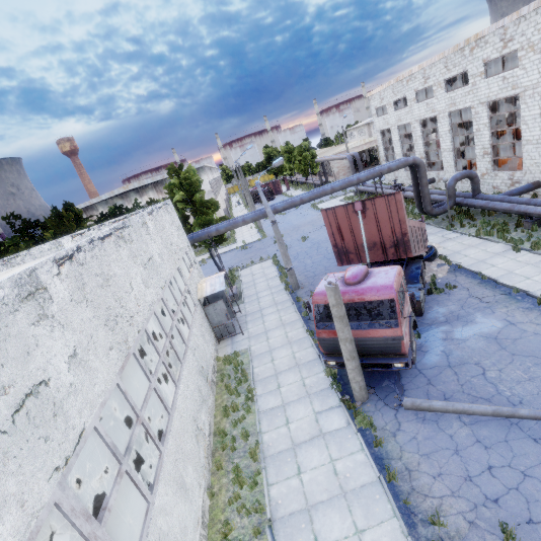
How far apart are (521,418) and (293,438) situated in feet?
21.3

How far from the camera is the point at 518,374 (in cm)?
975

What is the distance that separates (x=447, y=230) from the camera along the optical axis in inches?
872

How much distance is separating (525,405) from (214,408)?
10.6 metres

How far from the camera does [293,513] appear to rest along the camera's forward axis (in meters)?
8.19

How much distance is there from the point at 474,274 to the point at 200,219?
705 inches

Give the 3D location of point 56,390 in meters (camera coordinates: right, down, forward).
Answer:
(-3.50, 1.97, 5.33)

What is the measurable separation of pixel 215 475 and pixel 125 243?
26.0 feet

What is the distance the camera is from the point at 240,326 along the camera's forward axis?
18.0 metres

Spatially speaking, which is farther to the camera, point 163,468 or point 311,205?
point 311,205

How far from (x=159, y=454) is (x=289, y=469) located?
154 inches

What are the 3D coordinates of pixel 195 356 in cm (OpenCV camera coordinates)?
(-307, 352, 1323)

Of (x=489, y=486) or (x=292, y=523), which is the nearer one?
(x=489, y=486)

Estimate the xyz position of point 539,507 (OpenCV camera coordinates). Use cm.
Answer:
(576, 506, 655)

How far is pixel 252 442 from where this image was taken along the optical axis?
10833mm

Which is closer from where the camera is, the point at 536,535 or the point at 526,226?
the point at 536,535

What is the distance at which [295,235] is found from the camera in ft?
115

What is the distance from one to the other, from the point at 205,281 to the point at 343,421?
1112cm

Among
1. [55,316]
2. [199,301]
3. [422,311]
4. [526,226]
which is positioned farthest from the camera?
[526,226]

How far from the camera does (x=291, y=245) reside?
31.7 meters

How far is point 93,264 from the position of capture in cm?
809

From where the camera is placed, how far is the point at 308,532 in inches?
301

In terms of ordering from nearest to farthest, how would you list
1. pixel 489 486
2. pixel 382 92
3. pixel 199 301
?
pixel 489 486
pixel 199 301
pixel 382 92
